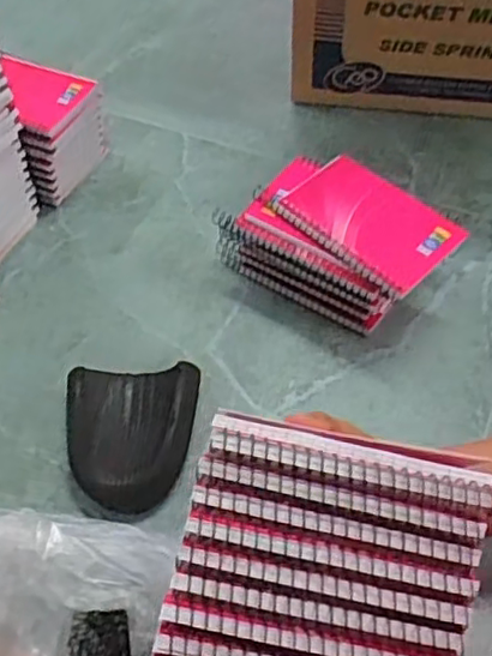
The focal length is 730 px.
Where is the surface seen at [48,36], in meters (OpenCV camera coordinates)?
(-0.242, -0.358, 0.868)

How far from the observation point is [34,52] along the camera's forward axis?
87.9cm

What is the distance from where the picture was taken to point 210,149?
2.513 feet

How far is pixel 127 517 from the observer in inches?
20.20

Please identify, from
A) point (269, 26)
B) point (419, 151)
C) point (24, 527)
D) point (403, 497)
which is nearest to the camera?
point (403, 497)

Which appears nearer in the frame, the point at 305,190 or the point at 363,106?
the point at 305,190

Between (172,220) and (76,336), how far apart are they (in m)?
0.155

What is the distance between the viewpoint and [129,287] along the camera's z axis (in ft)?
2.135

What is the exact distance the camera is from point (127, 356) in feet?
1.966

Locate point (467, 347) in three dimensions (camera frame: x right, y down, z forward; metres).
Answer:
(0.184, 0.015, 0.605)

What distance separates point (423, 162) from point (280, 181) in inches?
8.60

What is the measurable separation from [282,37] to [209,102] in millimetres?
158

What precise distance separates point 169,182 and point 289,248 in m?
0.208

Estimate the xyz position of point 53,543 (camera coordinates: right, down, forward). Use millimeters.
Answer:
(-107, 119, 414)

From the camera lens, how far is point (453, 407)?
0.574 metres

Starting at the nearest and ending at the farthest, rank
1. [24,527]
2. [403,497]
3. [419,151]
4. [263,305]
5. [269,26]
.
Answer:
[403,497], [24,527], [263,305], [419,151], [269,26]

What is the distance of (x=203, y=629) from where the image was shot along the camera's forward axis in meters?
0.325

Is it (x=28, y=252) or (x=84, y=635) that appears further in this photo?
(x=28, y=252)

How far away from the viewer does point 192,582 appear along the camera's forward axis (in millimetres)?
328

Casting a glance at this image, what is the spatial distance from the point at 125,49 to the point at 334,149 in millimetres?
309

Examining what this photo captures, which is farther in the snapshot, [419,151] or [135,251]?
[419,151]

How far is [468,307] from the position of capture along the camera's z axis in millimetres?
630
